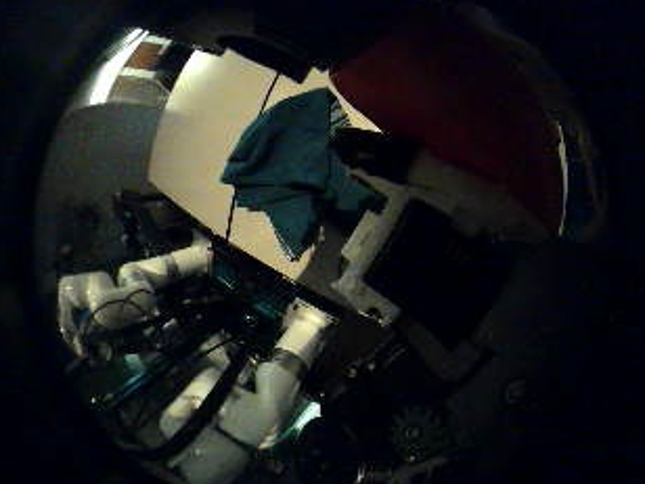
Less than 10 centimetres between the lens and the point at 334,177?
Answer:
no
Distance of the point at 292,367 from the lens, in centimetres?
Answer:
The depth is 27.5 centimetres.
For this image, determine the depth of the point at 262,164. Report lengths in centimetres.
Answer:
It's roughly 25.8 centimetres from the lens.
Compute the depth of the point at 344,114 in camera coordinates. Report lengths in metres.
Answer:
0.223 metres or so.
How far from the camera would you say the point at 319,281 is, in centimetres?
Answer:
The depth is 33.0 centimetres.
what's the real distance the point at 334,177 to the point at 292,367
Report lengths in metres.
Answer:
It comes to 0.376 metres.
